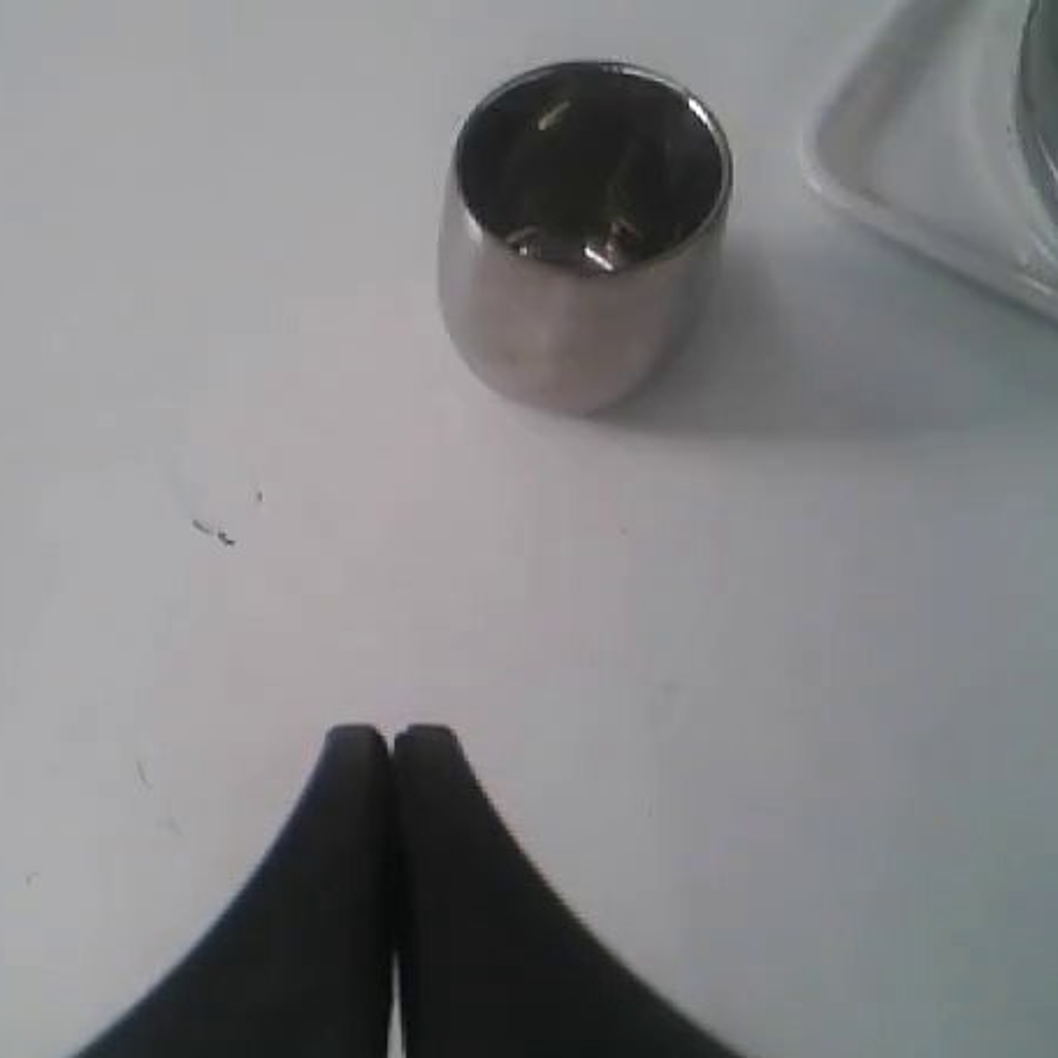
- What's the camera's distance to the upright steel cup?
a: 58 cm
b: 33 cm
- b
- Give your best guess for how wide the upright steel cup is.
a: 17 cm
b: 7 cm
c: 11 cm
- b
